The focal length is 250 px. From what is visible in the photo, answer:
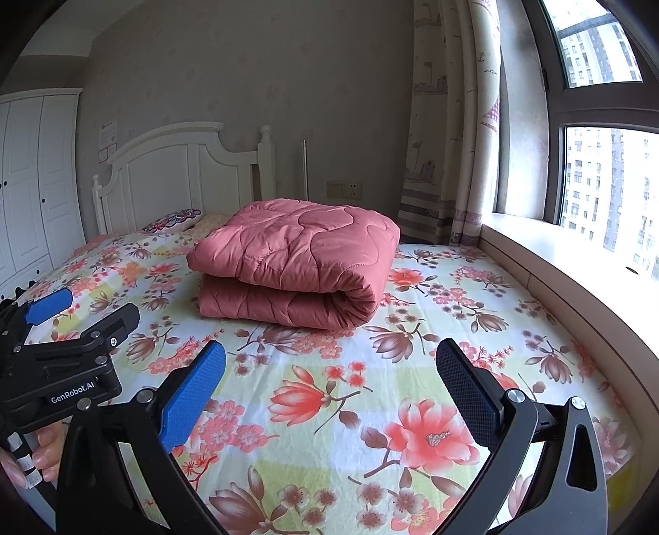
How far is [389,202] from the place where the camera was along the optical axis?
1254mm

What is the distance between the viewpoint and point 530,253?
0.38 m

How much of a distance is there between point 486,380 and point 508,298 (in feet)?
1.25

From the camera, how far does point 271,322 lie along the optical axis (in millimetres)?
329

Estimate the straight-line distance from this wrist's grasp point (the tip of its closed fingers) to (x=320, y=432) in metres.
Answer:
0.11

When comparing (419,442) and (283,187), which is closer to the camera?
(419,442)

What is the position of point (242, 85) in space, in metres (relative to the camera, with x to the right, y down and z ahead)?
(-0.478, -1.000, 1.034)

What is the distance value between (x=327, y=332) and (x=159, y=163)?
60.91 inches

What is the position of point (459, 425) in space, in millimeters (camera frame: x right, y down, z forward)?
(111, 135, 172)

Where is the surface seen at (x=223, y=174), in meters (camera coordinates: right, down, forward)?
(-0.578, -0.522, 1.210)

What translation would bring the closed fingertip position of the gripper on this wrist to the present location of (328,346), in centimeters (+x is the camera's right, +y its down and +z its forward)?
(-0.5, 4.9, 15.5)

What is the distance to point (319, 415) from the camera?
0.649 ft

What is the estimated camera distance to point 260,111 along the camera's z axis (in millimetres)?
1098

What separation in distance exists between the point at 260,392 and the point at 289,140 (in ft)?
4.03

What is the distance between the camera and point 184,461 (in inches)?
5.43

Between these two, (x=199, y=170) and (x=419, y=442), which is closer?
(x=419, y=442)

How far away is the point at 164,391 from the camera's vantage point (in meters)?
0.07

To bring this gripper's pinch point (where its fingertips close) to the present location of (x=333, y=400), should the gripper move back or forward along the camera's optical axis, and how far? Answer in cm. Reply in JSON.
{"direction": "forward", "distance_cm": 8.4}

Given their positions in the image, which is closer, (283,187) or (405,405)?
(405,405)

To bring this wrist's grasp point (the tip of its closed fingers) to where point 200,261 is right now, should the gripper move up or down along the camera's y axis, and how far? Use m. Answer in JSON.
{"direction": "up", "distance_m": 0.049}

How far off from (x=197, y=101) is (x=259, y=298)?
1.44m

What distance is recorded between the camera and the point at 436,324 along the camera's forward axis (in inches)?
12.39

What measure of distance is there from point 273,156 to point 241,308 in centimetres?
108.6

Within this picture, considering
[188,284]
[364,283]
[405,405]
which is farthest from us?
[188,284]

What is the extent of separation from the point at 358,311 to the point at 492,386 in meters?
0.21

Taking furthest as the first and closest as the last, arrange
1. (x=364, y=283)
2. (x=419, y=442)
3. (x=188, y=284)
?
(x=188, y=284) > (x=364, y=283) > (x=419, y=442)

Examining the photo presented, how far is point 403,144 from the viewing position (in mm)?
1123
